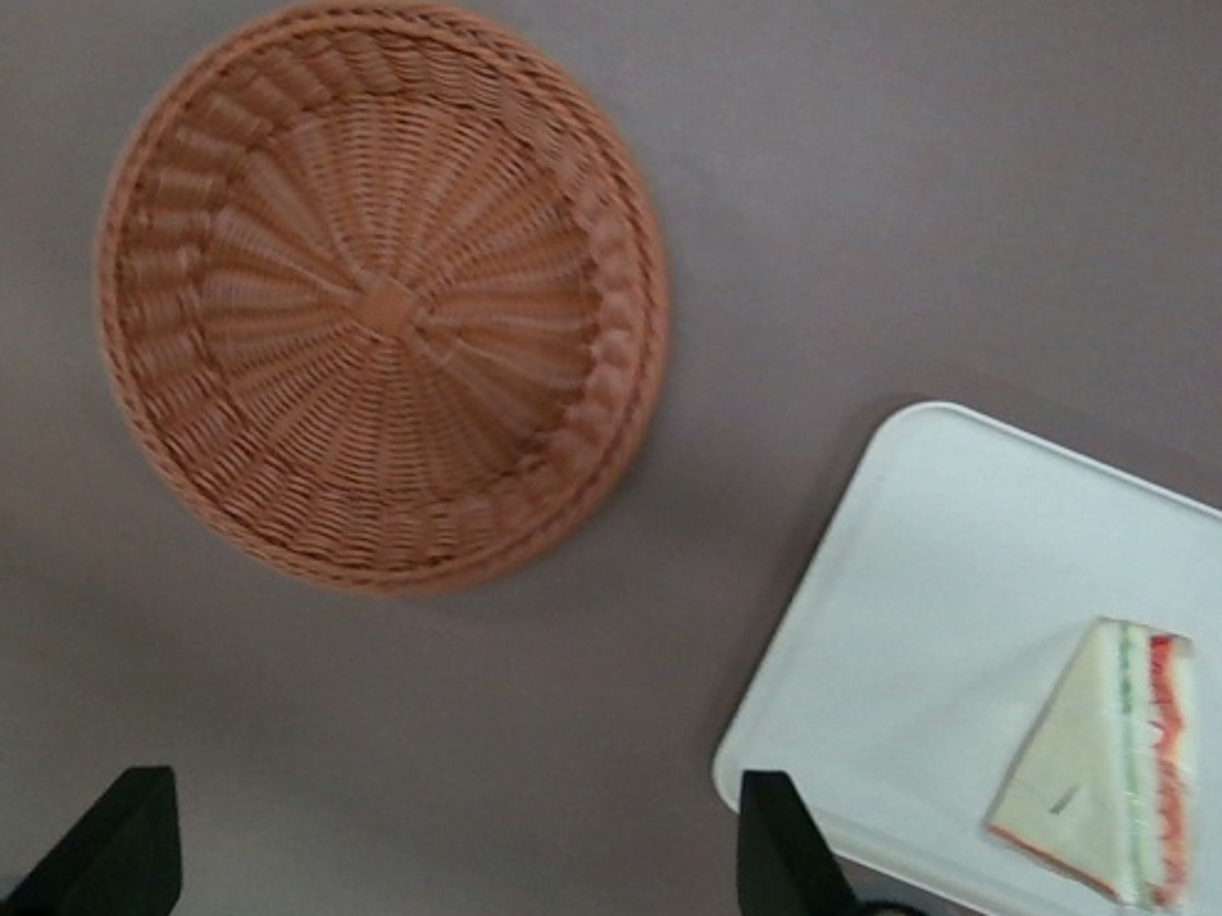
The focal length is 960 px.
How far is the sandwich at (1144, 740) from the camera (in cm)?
56.1
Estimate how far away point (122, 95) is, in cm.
52.0
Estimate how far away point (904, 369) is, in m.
0.503
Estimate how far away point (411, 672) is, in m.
0.580
